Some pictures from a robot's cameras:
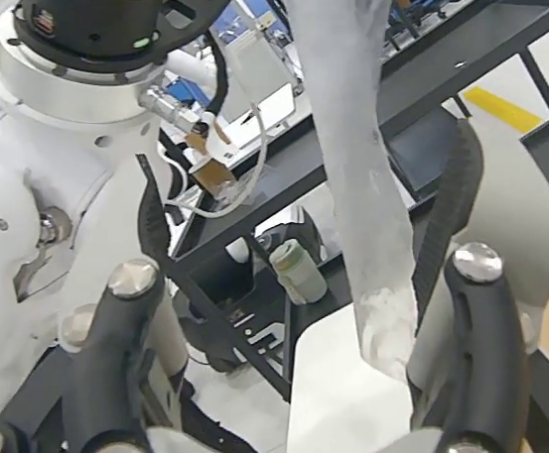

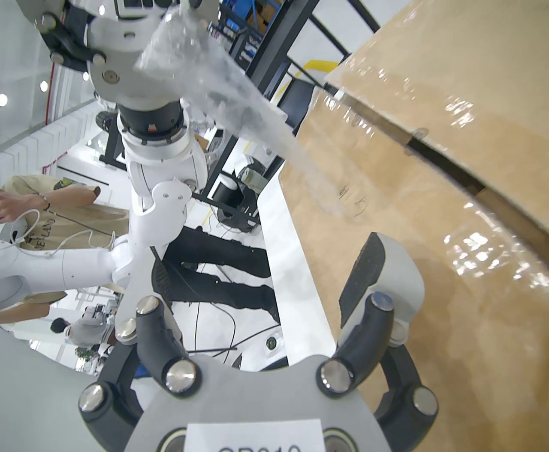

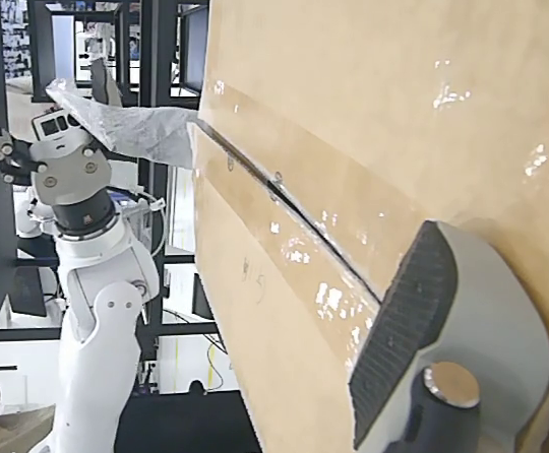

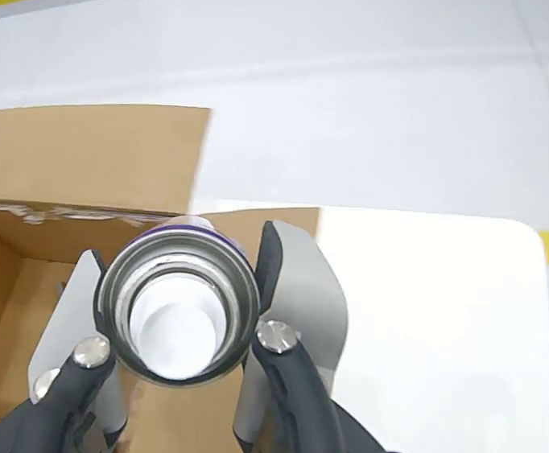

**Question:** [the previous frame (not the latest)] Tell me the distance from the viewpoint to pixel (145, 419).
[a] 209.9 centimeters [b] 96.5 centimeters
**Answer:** [b]

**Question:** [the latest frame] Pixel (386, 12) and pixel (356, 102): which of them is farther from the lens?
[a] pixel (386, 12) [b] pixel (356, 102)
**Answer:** [a]

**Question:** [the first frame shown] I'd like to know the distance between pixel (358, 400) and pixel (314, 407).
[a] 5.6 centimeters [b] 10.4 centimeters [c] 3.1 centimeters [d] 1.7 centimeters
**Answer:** [a]

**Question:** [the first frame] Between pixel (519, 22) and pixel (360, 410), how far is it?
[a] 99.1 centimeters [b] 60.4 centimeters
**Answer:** [b]

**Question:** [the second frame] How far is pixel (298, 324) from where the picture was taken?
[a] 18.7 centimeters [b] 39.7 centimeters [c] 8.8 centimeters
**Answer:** [b]

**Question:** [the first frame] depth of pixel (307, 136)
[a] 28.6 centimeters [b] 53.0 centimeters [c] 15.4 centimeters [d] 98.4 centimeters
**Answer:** [d]

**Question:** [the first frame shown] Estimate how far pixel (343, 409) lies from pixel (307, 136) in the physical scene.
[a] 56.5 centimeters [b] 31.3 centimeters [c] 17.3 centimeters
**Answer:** [a]

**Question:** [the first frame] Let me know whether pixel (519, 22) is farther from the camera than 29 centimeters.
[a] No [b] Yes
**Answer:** [b]

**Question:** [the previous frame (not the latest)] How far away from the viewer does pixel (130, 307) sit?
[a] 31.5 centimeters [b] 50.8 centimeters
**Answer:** [b]

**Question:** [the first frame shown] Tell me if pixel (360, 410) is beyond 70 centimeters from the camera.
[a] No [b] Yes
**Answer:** [a]

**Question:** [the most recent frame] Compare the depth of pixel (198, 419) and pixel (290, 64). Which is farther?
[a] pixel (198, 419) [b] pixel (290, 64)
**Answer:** [b]

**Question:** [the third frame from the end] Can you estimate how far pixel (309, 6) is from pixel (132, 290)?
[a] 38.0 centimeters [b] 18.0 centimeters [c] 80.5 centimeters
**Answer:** [c]

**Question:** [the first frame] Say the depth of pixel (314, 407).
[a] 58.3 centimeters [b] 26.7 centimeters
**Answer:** [a]

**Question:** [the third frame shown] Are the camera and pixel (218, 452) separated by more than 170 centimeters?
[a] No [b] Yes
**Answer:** [a]

